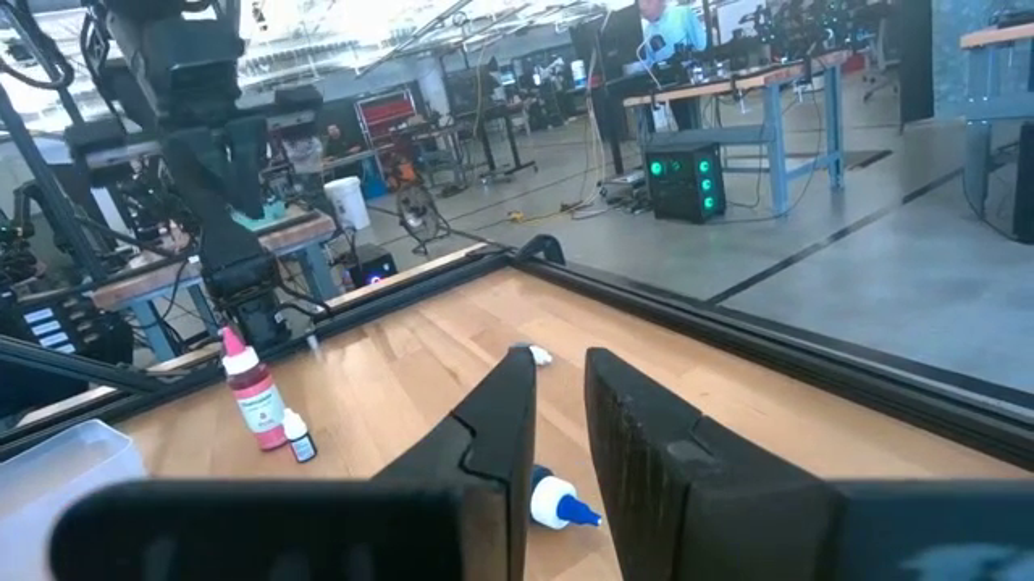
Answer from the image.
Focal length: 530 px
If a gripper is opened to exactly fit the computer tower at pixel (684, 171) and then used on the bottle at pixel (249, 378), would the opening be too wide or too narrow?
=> too wide
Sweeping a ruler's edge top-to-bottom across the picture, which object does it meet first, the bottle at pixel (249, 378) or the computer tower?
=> the computer tower
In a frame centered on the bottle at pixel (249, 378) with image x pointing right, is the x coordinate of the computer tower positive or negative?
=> positive
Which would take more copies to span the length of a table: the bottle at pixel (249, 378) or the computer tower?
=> the bottle
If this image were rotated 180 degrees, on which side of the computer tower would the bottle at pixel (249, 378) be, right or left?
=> right
